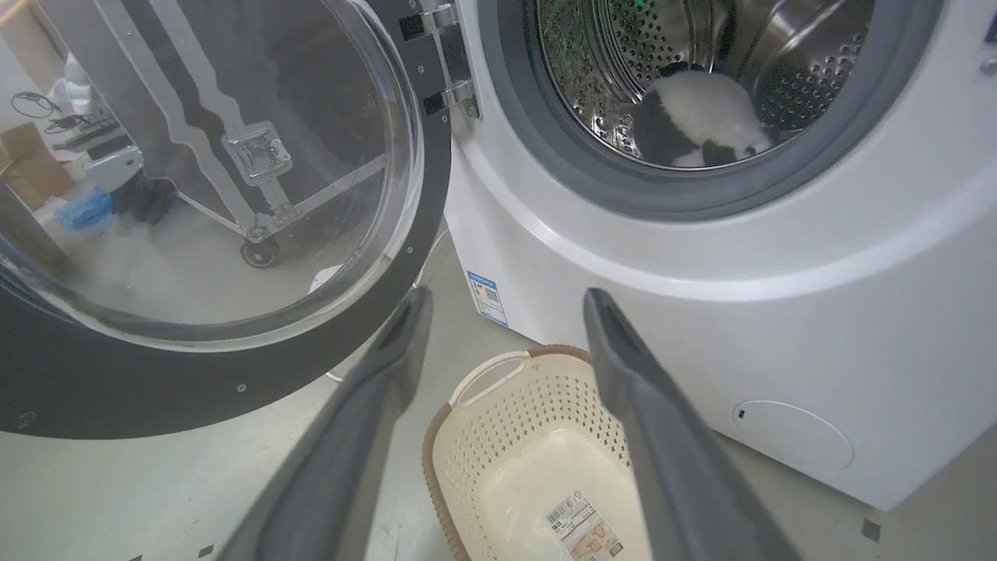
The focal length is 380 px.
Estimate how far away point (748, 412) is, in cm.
42.0
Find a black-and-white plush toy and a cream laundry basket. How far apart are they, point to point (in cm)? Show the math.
Black-and-white plush toy: at (701, 129), depth ~ 47.7 cm
Cream laundry basket: at (527, 470), depth ~ 51.6 cm
Gap across the image ~ 50.1 cm
Depth gap = 51.6 - 47.7 = 3.9 cm
Straight-line distance = sqrt(gap across the image**2 + depth gap**2) = sqrt(50.1**2 + 3.9**2) = 50.3 cm
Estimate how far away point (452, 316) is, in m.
0.793
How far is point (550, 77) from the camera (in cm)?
43.2
